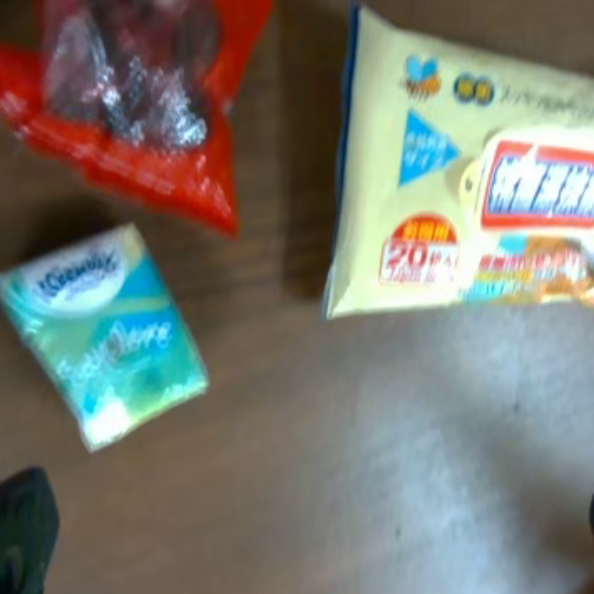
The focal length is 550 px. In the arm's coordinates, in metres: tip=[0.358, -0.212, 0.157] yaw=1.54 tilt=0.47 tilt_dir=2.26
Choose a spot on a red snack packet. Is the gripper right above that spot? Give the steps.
Red snack packet: at (179, 178)
Going straight down, the gripper lands at: (195, 321)
Offset right in the picture ≈ -0.010 m
Offset up in the picture ≈ 0.062 m
Picture right, in the arm's axes = (cos(yaw), sin(yaw)) = (cos(1.54), sin(1.54)) = (0.031, 1.000)
Picture up, in the arm's axes = (-sin(yaw), cos(yaw)) = (-1.000, 0.031)
Move = offset right × picture right + offset up × picture up = -0.010 × (0.031, 1.000) + 0.062 × (-1.000, 0.031) = (-0.062, -0.008) m
Target = tip + move = (0.358, -0.212) + (-0.062, -0.008) = (0.296, -0.220) m
Length of the move = √((-0.062)² + (-0.008)²) = 0.063 m
Lined up (within 0.02 m)? 0.063 ≥ 0.02, so no
